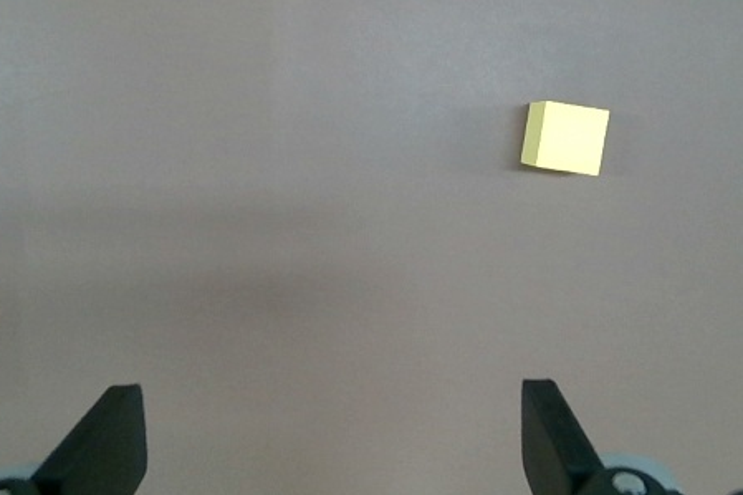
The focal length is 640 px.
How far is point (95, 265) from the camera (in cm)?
65.4
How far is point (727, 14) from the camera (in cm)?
64.3
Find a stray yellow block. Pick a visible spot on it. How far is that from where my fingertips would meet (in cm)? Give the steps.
Where the fingertips would meet: pixel (334, 393), depth ≈ 16.4 cm
Stray yellow block: pixel (565, 133), depth ≈ 59.0 cm
Forward = object depth - fingertip depth = 59.0 - 16.4 = 42.6 cm
Right of the fingertips ≈ 18.5 cm
Down from the fingertips ≈ -8.4 cm
Distance = √(forward² + right² + down²) = √(42.6² + 18.5² + (-8.4)²) = 47.2 cm
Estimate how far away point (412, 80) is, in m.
0.644
